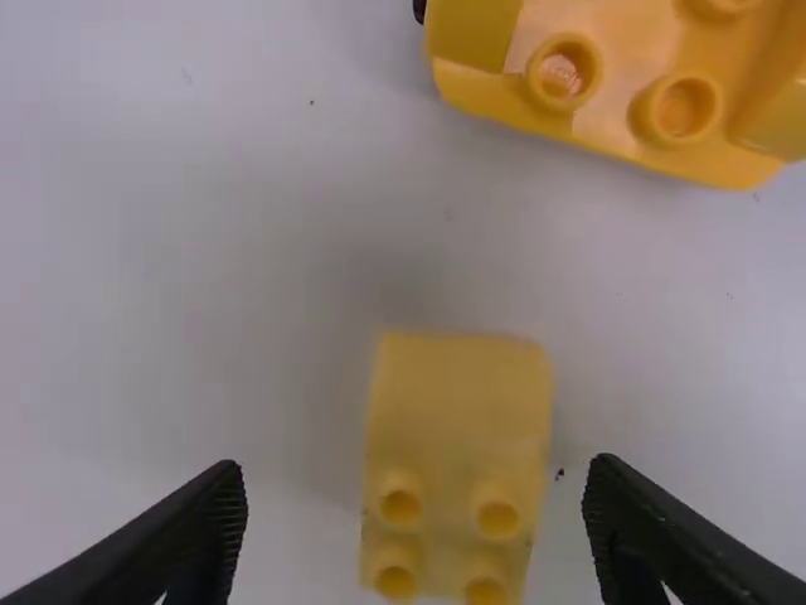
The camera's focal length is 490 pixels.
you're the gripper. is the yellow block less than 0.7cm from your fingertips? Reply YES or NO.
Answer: NO
